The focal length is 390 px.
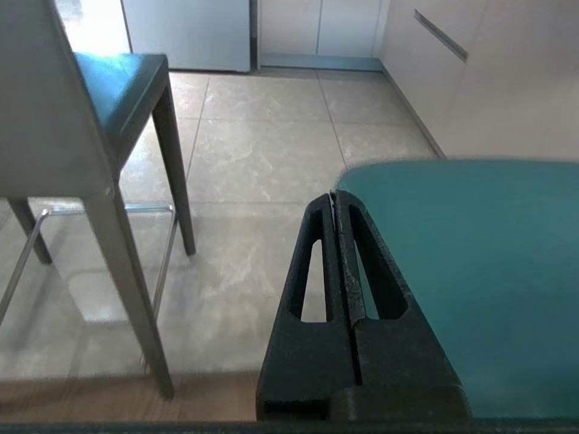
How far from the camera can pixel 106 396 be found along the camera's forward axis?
844mm

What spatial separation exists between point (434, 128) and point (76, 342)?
1.427m

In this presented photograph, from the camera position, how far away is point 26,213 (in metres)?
0.992

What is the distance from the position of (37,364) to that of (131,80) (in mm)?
672

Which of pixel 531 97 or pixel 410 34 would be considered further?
pixel 410 34

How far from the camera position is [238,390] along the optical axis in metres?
0.870

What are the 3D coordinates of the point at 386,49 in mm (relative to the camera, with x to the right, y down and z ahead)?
(538, -926, 2136)

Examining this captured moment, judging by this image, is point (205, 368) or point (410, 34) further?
point (410, 34)

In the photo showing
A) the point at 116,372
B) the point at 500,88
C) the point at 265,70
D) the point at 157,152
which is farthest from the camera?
the point at 265,70

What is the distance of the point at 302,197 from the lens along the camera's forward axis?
1403 millimetres

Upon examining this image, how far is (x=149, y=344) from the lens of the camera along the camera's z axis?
71.8 centimetres

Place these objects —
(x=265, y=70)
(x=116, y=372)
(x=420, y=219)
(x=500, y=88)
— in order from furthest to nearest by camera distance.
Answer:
(x=265, y=70), (x=500, y=88), (x=116, y=372), (x=420, y=219)

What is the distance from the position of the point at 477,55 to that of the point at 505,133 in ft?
1.026

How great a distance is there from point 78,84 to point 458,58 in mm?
1327

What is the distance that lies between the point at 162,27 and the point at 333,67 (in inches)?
37.59

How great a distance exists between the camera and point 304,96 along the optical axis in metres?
2.032

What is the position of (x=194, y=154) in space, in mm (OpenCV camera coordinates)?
(-377, -252, 1576)

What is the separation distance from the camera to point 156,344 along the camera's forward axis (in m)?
0.724

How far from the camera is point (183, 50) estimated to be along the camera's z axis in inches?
82.91

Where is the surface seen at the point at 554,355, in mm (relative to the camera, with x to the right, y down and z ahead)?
(187, 98, 265)

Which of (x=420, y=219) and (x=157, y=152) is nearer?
(x=420, y=219)

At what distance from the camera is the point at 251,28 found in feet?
6.808

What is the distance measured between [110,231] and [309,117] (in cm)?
144.0
